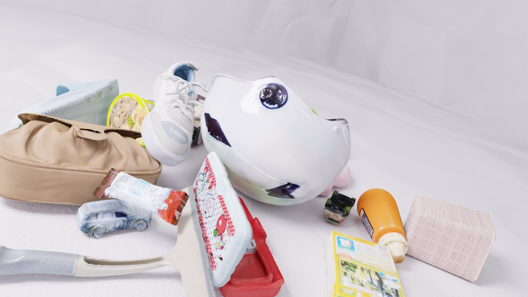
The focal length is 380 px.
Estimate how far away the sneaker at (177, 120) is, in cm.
62.2
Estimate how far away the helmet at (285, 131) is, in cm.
61.1
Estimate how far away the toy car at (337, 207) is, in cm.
65.4
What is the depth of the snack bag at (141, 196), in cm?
44.8
